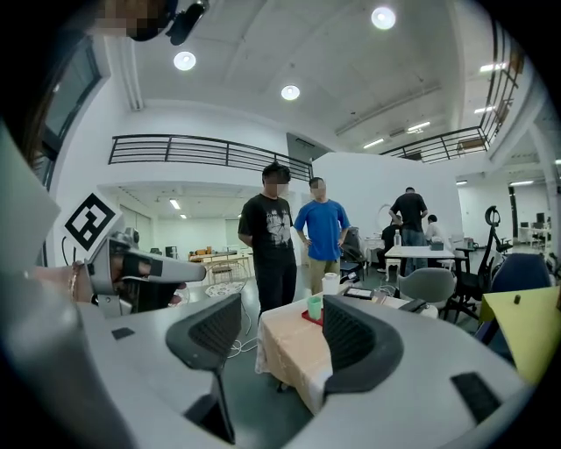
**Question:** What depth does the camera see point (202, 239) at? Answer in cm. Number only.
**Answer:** 570.1

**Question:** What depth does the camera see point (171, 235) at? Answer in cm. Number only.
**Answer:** 491.8

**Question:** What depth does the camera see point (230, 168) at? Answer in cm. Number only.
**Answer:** 290.5

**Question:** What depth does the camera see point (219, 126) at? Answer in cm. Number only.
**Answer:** 288.5

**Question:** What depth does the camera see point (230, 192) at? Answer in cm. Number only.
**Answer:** 344.7

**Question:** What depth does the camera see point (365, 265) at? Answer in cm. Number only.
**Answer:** 254.4

